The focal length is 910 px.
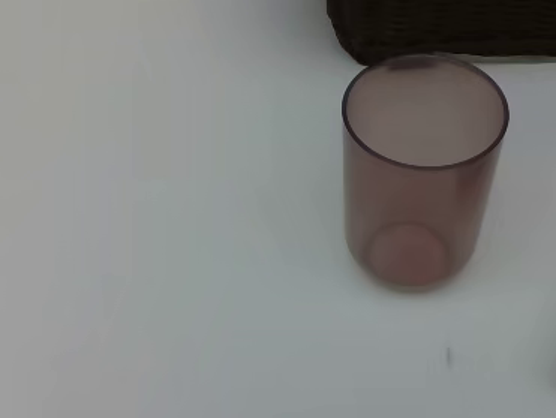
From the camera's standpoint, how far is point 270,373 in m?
0.421

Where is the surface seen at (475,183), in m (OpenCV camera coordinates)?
(0.084, -0.011, 0.383)

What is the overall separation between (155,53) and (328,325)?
0.747ft

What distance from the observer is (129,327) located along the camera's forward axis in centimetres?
44.2

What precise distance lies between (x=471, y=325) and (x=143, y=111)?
9.11 inches

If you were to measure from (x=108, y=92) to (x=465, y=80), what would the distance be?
238mm

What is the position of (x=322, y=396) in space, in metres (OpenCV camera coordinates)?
(0.020, 0.085, 0.412)

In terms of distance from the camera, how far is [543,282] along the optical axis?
44.7 centimetres

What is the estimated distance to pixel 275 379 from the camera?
41.9 centimetres

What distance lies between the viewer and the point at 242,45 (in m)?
0.574

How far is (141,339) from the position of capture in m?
0.437

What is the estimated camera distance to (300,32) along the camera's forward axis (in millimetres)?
580

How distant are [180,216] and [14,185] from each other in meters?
0.094

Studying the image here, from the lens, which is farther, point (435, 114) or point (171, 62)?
point (171, 62)

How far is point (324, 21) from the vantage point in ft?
1.923

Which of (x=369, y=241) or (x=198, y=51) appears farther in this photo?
(x=198, y=51)

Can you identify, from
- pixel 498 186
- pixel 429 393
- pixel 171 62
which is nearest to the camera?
pixel 429 393

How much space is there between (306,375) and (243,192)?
0.390 ft

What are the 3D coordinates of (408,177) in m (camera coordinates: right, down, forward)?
(0.053, -0.013, 0.369)

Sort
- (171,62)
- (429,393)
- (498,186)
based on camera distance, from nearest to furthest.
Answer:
(429,393) < (498,186) < (171,62)

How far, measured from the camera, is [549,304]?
1.438 ft

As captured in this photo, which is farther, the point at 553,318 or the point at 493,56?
the point at 493,56

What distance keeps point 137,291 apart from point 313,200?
0.347 feet
